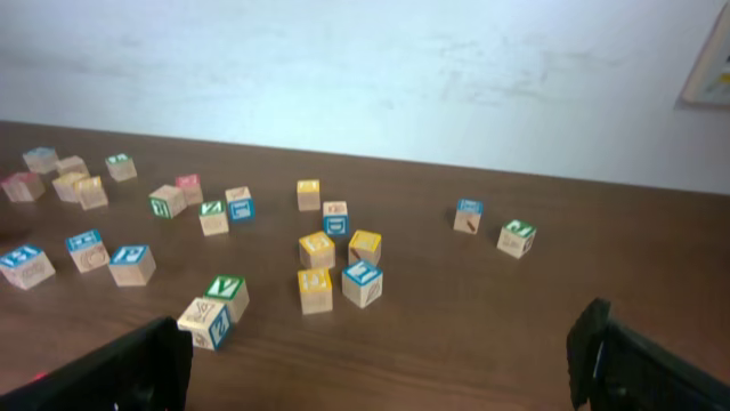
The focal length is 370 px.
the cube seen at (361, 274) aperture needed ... 39 mm.
